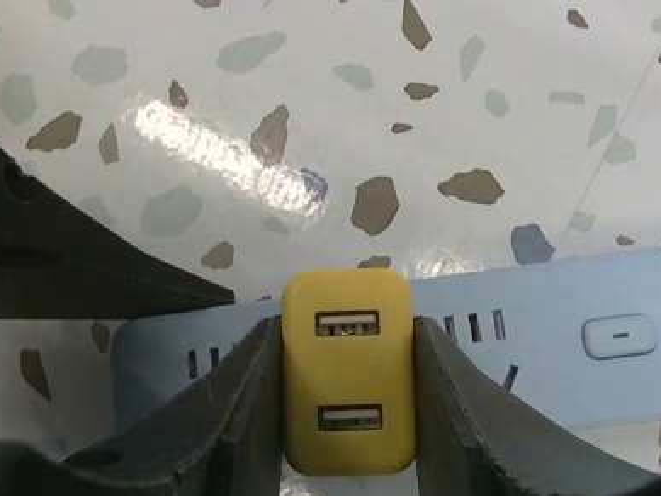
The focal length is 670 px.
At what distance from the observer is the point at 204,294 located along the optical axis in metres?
0.186

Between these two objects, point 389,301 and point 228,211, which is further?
point 228,211

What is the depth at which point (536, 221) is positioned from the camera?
20.3cm

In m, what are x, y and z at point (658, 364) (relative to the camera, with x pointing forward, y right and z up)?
(0.166, 0.083, -0.030)

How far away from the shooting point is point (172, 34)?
228 mm

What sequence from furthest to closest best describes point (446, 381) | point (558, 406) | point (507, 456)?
point (558, 406) → point (446, 381) → point (507, 456)

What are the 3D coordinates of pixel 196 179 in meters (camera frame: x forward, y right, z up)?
(0.219, -0.043, 0.022)

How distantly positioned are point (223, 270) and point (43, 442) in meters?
0.079

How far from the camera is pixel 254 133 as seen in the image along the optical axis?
219mm

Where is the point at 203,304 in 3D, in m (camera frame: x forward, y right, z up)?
(0.187, -0.035, -0.016)

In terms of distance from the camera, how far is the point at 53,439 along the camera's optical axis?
0.214 metres

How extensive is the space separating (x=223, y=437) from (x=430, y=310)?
98 millimetres

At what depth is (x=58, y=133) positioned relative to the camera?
228mm

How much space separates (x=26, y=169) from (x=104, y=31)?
54 mm

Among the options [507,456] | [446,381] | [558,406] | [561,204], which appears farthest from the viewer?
[561,204]

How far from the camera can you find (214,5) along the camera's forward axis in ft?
0.746

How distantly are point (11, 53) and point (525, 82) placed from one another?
17.5cm

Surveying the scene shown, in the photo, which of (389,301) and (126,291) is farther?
(126,291)

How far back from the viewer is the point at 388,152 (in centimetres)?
21.2

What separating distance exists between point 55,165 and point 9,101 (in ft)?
0.097

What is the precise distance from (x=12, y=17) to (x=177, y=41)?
0.061m

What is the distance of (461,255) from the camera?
0.671ft

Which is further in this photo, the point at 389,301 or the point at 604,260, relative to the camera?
the point at 604,260
